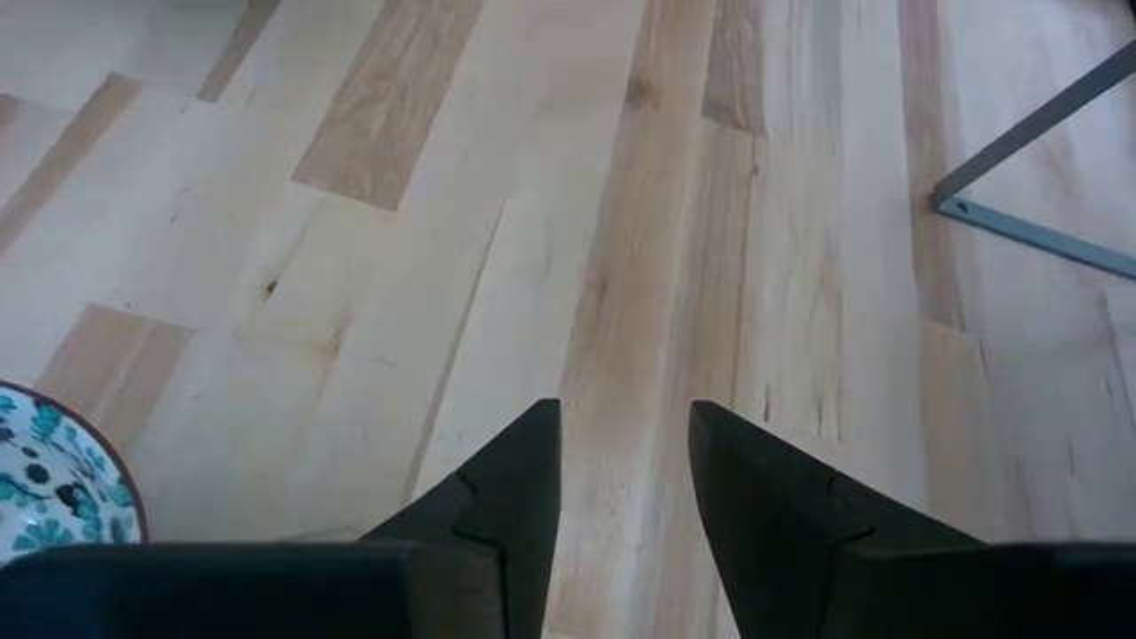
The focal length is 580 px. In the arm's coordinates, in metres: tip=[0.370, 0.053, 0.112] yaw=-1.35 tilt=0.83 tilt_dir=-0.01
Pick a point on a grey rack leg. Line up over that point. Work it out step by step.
Grey rack leg: pixel (1033, 130)
Where the gripper would land: (522, 506)
Error right in the image ≈ 0.230 m
Error up in the image ≈ 0.171 m
Image right, in the arm's axes = (cos(yaw), sin(yaw)) = (cos(-1.35), sin(-1.35)) = (0.219, -0.976)
Image up, in the arm's axes = (-sin(yaw), cos(yaw)) = (0.976, 0.219)
Move = error right × image right + error up × image up = 0.230 × (0.219, -0.976) + 0.171 × (0.976, 0.219) = (0.217, -0.187) m
Goal = tip + move = (0.370, 0.053) + (0.217, -0.187) = (0.587, -0.134) m
Distance to move = √(0.217² + (-0.187)²) = 0.286 m
Lined up before the move (within 0.02 m)? 0.286 ≥ 0.02, so no
